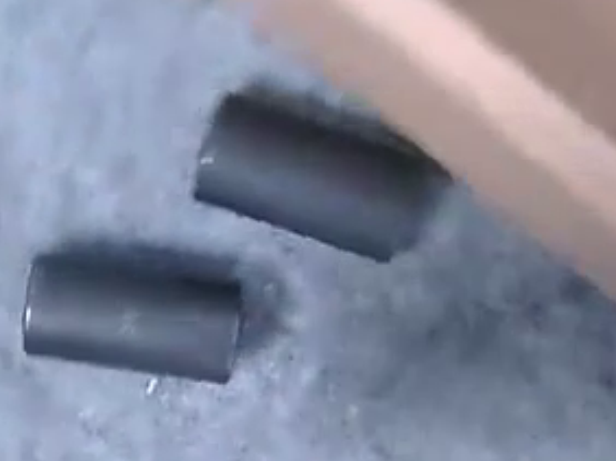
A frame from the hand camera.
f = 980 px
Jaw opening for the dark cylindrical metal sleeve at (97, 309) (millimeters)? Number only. 16
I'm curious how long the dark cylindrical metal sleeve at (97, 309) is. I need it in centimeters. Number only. 3.4
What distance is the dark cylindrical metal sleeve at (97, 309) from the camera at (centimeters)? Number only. 15.7
